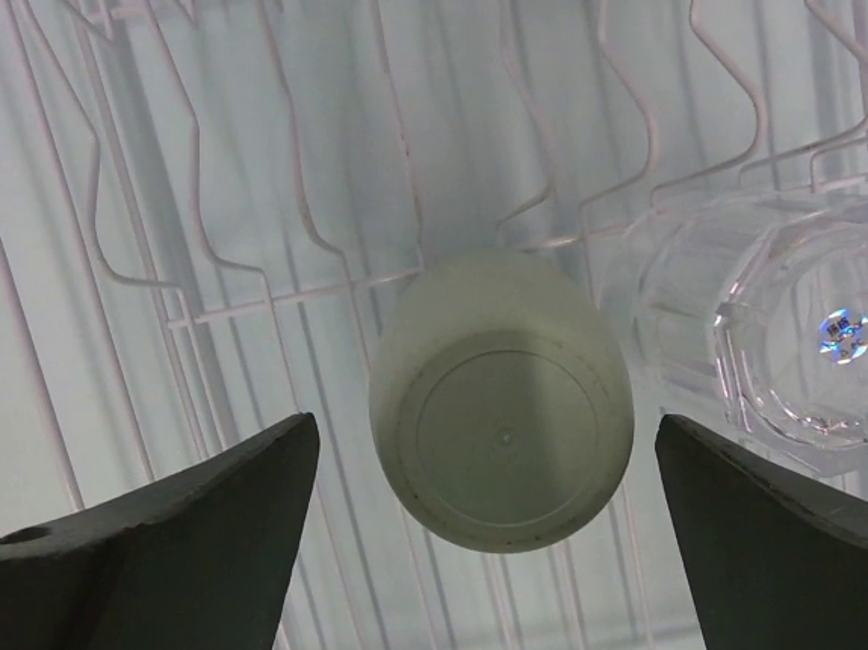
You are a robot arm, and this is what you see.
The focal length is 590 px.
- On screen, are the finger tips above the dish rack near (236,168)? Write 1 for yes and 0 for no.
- 0.
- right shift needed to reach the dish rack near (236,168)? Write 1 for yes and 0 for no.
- 0
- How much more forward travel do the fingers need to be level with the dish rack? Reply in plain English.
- The dish rack: 12.8 cm.
